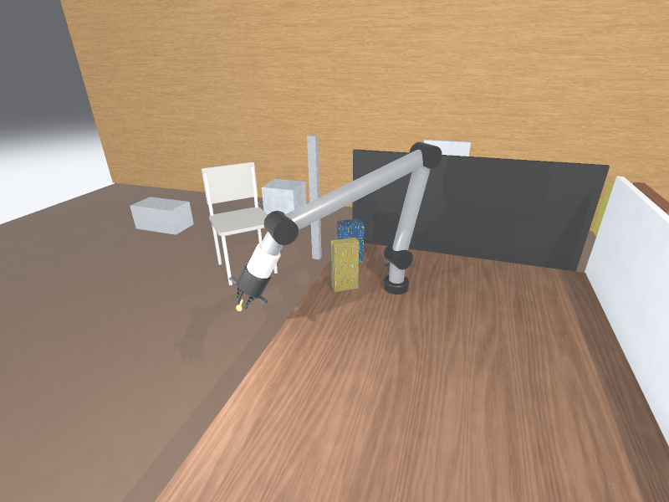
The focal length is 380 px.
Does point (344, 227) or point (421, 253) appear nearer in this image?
point (344, 227)

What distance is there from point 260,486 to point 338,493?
0.150 meters

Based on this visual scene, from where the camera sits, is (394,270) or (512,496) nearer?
(512,496)

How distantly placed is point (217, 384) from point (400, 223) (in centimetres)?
149.6

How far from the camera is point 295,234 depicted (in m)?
0.966

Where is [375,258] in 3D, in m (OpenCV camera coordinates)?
(0.165, 0.029, 1.547)

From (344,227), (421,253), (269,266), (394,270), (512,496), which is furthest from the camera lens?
(421,253)

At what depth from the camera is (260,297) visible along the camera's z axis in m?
1.047

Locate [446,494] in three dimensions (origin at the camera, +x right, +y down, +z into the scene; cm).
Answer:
(20.9, 45.7, 71.4)

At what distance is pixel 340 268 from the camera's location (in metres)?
1.290

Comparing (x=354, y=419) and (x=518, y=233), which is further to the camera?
(x=518, y=233)

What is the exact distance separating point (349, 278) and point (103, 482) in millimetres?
1421

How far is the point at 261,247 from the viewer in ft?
3.242

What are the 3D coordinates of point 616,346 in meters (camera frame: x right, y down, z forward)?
(0.790, 0.268, 1.067)

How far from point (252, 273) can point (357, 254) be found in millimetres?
412

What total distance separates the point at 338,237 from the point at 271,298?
1.513 meters

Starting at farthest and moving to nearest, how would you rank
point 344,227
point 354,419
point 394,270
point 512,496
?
1. point 344,227
2. point 394,270
3. point 354,419
4. point 512,496

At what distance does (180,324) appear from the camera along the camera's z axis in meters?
2.604

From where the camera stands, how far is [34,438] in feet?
6.011

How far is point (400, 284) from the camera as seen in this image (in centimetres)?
130.5

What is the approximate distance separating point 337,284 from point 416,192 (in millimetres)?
406

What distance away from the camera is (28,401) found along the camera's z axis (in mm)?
2034

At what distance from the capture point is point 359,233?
1.462m
